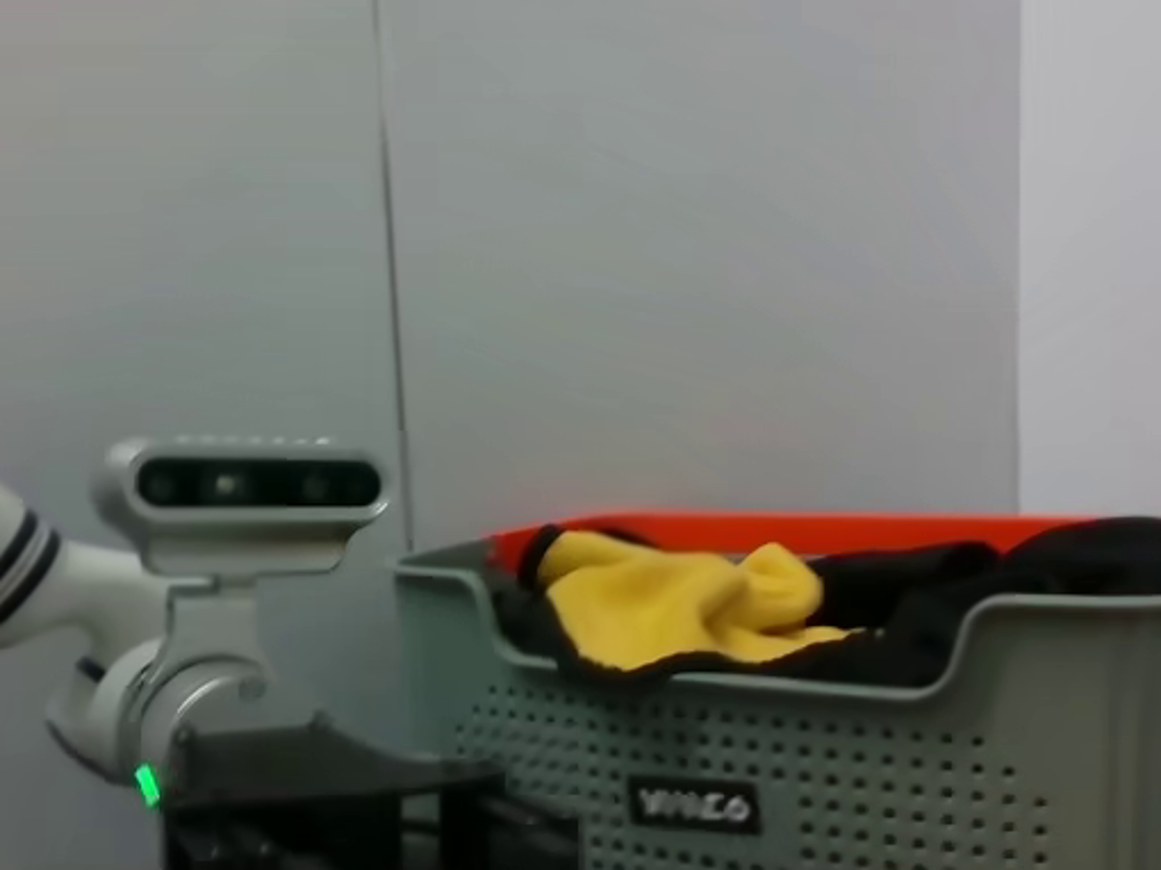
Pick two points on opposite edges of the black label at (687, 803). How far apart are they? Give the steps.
Actual size ~ 5.4 cm
Edges: (630, 799), (759, 809)
Apparent size = sqrt((759 - 630)**2 + (809 - 799)**2) = 129 px
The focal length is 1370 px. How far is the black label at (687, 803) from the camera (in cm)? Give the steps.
Depth = focal length * actual size / apparent size = 1370 * 5.4 / 129 = 57.3 cm
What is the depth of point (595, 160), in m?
0.771
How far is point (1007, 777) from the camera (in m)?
0.487
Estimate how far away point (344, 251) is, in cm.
75.0
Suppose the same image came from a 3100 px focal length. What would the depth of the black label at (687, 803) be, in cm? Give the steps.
Depth = focal length * actual size / apparent size = 3100 * 5.4 / 129 = 129.8 cm
